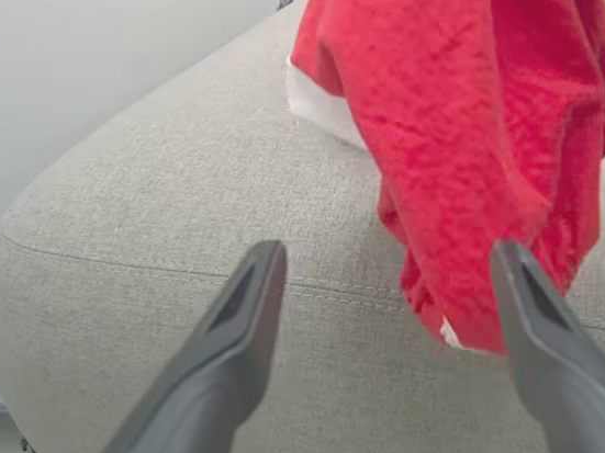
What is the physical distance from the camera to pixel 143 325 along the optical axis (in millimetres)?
332

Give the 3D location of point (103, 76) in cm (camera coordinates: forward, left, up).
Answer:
(87.7, 29.8, 23.1)

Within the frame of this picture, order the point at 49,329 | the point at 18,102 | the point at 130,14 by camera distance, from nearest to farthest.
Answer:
the point at 49,329 < the point at 18,102 < the point at 130,14

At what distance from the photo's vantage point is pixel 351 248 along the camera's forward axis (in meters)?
0.298

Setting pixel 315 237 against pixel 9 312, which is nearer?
pixel 315 237

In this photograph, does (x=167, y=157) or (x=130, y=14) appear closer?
(x=167, y=157)

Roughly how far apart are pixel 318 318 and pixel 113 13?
759 mm

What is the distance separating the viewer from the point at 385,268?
286mm

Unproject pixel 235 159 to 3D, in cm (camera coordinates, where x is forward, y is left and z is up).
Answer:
(37.4, 4.3, 4.5)

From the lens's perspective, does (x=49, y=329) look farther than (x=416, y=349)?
Yes

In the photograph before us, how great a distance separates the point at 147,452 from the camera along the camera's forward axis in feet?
0.226

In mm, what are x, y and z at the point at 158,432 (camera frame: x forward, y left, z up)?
(71, 18, -26)

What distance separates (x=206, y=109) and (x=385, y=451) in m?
0.292

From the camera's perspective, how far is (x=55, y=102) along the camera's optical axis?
0.797m

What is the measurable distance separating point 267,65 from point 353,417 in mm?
343

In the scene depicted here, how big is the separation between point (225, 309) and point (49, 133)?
0.789m

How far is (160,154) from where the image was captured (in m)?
0.402

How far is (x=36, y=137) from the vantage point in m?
0.777

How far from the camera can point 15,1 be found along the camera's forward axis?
2.357ft

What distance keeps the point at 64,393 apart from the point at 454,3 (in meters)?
0.352

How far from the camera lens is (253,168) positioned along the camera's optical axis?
1.188ft

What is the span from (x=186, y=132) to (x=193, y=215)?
102 mm

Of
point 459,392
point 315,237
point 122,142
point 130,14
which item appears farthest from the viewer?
point 130,14
